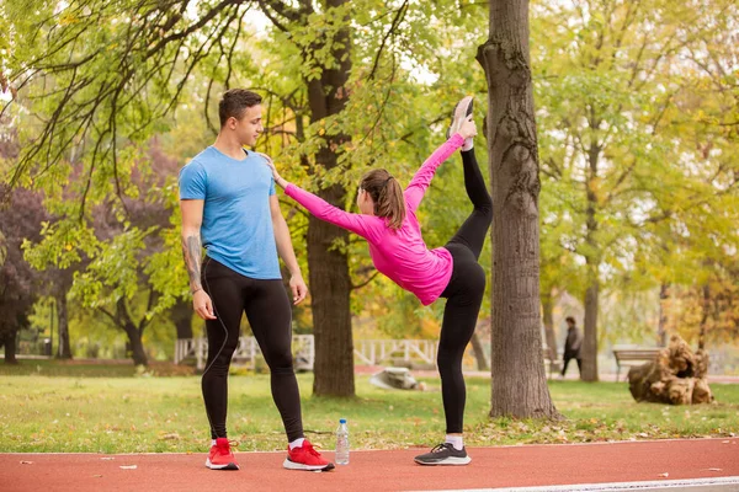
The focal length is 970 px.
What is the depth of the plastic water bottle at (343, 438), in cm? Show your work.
Edges: (342, 418), (342, 465)
True size ≈ 35.5 cm
Apparent size = 465 - 418 = 47 px
Depth = focal length × true size / apparent size = 970 × 35.5 / 47 = 732.7 cm
